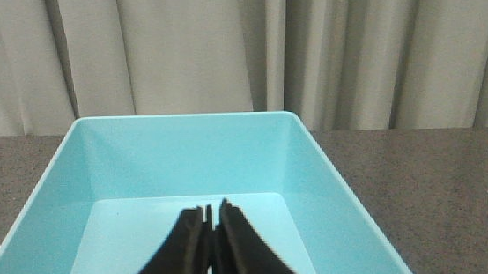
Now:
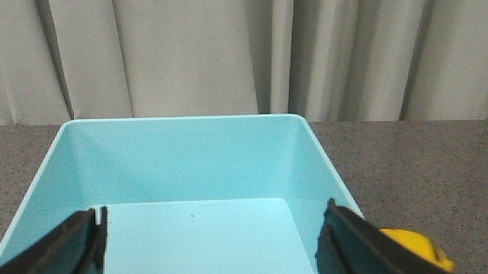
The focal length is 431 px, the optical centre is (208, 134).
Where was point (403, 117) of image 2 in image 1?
[394, 127]
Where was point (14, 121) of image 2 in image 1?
[25, 130]
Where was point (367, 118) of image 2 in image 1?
[359, 127]
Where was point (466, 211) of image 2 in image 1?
[451, 203]
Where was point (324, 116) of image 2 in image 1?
[318, 124]
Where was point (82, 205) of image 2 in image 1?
[90, 200]
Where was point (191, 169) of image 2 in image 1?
[193, 164]
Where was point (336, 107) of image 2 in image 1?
[329, 118]
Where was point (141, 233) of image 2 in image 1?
[146, 222]
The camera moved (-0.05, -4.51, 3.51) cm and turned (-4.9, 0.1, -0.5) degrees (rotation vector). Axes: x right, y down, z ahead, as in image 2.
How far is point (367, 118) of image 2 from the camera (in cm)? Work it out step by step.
In image 1: (359, 127)
Lens distortion: small
Without the rotation = (359, 127) rotated by (4.9, -0.1, 0.5) degrees = (359, 91)
Disparity in y = 91 − 118 = -27 px
Pixels from centre = 91 − 134 = -43 px
Depth = (focal length × move down − pixels from centre × move ahead) / disparity = (431 × (-4.51) − (-43) × 3.51) / (-27) = (-1943.81 − (-150.93)) / (-27) = -1792.88 / (-27) = 66.4 cm
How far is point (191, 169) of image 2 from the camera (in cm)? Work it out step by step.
In image 1: (193, 164)
Lens distortion: small
Without the rotation = (193, 164) rotated by (4.9, -0.1, 0.5) degrees = (192, 127)
Disparity in y = 127 − 169 = -42 px
Pixels from centre = 127 − 134 = -7 px
Depth = (focal length × move down − pixels from centre × move ahead) / disparity = (431 × (-4.51) − (-7) × 3.51) / (-42) = (-1943.81 − (-24.57)) / (-42) = -1919.24 / (-42) = 45.7 cm
